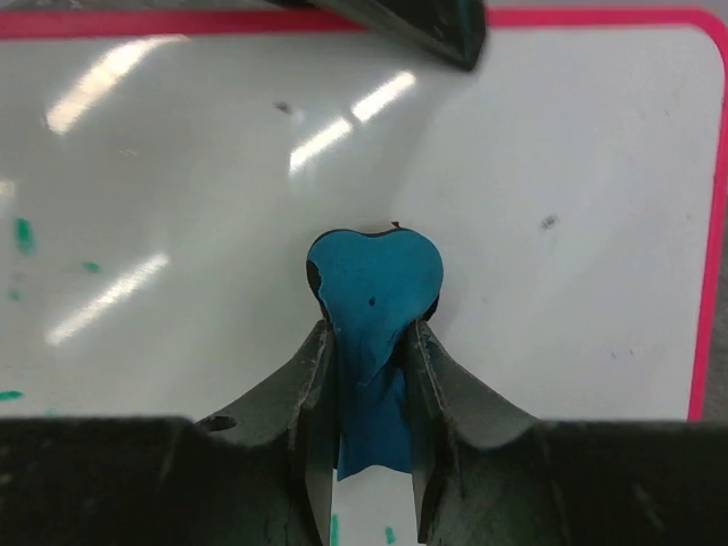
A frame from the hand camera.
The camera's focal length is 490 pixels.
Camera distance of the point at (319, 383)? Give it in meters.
About 0.095 meters
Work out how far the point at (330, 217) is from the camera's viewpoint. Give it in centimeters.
About 14.6 centimeters
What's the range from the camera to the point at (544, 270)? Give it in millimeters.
About 158 millimeters
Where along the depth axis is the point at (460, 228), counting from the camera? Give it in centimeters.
About 15.1 centimeters
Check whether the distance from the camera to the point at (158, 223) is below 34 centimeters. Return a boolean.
True
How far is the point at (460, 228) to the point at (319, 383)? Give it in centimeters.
About 7.7 centimeters
